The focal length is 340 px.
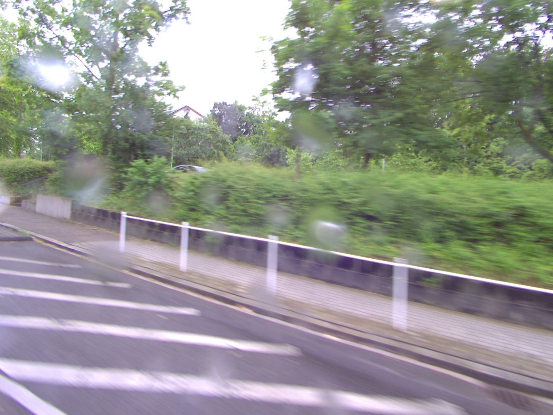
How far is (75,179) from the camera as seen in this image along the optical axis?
15.0m

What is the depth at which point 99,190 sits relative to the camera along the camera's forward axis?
12.8 metres

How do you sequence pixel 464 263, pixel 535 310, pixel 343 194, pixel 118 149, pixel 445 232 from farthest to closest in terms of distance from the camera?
pixel 118 149, pixel 343 194, pixel 445 232, pixel 464 263, pixel 535 310

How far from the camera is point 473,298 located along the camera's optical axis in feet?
19.1

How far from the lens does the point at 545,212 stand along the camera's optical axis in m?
6.41

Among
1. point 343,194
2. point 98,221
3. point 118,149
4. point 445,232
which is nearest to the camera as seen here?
point 445,232

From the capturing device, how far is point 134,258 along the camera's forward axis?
7.47 m

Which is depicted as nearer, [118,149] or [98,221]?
[98,221]

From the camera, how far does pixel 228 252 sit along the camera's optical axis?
334 inches

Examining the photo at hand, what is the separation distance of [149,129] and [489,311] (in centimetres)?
1246

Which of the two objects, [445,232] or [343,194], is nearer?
[445,232]

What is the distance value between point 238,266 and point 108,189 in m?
7.61

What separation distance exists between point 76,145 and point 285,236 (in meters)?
10.0

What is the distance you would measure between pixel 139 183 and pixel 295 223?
5905 millimetres

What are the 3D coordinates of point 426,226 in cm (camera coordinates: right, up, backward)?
(302, -36, -674)

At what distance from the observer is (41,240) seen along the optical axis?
29.6 ft

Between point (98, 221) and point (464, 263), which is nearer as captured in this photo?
point (464, 263)

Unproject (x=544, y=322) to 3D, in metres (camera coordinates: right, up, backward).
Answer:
(4.43, -1.82, -5.41)

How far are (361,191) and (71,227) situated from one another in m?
9.18

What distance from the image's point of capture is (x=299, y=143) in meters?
10.3

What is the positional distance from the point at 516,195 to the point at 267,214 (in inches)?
218

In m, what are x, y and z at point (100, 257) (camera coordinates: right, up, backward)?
(-3.78, -1.03, -7.49)

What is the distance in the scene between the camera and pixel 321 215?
8157mm
